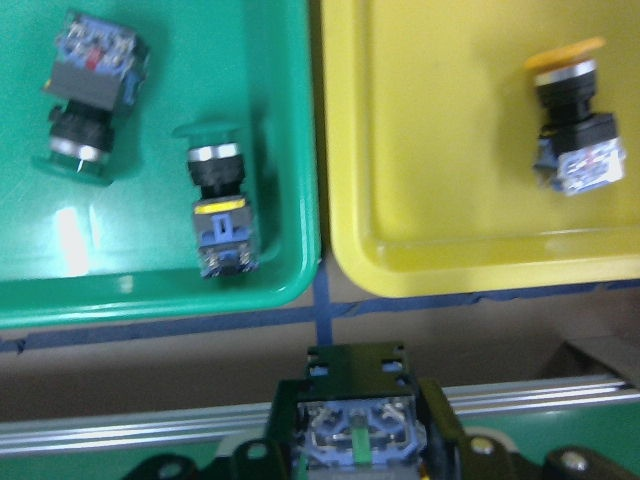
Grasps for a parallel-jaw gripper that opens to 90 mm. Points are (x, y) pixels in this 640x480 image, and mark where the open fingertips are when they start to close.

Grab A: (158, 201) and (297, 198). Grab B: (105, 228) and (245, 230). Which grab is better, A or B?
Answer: A

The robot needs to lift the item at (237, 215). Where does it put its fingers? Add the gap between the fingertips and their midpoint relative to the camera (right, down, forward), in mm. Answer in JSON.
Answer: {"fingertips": [[178, 202], [273, 190]], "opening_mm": 52, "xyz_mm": [-53, -24, 257]}

